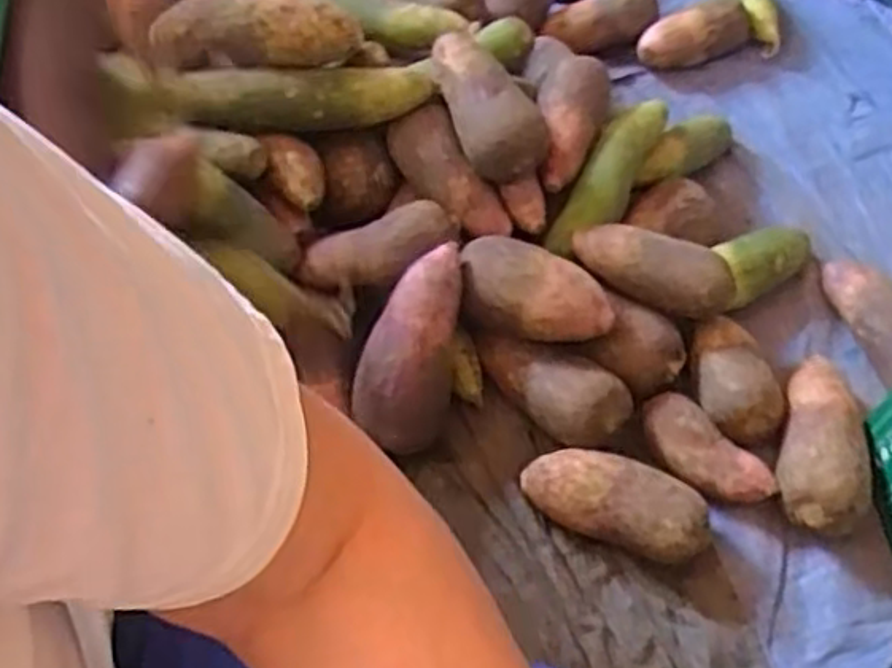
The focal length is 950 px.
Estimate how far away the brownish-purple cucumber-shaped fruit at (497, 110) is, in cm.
92.5
